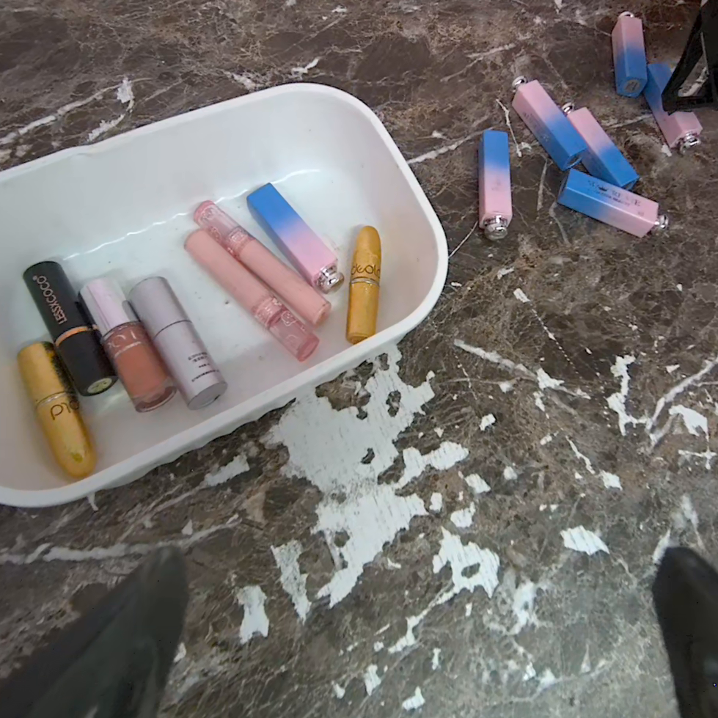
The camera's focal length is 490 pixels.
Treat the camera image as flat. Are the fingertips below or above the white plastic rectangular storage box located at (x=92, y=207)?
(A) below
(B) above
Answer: A
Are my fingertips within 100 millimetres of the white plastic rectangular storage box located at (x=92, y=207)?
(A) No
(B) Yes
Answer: A
